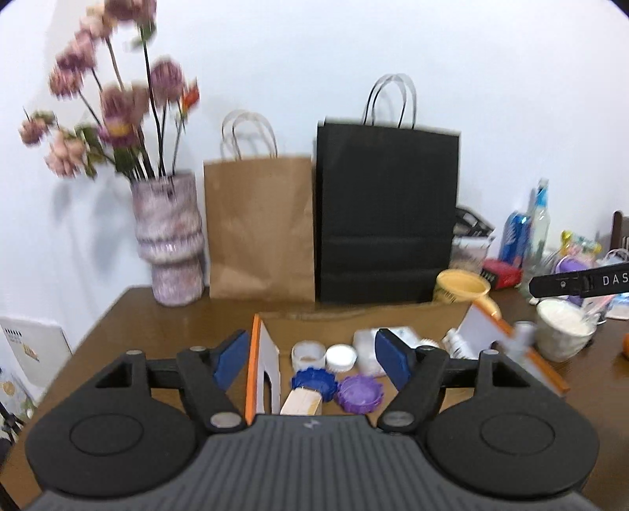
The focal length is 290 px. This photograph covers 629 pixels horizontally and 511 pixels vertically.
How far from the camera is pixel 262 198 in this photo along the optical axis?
1.695 feet

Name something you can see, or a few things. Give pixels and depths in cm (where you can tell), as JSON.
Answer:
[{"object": "flower vase", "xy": [169, 243], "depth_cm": 46.9}, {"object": "open cardboard box", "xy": [260, 354], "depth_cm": 31.3}, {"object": "brown paper bag", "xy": [260, 227], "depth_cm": 52.9}, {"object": "blue cap", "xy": [315, 383]}, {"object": "purple cap", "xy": [360, 393], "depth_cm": 30.9}, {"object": "black paper bag", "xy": [387, 215], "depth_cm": 49.7}]

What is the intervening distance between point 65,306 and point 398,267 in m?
0.885

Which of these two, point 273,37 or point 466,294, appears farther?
point 273,37

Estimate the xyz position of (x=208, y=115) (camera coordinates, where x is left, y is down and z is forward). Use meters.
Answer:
(0.206, -0.288, 0.503)

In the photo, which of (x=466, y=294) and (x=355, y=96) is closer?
(x=466, y=294)

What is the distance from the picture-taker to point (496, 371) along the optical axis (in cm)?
8.0

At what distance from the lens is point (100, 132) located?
1.019 ft

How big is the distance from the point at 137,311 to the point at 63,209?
0.366 metres

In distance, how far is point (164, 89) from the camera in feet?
1.036

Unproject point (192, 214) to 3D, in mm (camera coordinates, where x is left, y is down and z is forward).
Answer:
(217, -85, 493)

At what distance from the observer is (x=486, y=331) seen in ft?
1.203

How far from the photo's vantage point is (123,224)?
22.21 inches

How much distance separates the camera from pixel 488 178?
59.9cm

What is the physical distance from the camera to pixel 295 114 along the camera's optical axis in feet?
1.705

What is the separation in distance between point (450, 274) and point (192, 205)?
0.480 metres

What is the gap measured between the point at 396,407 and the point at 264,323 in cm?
33.0
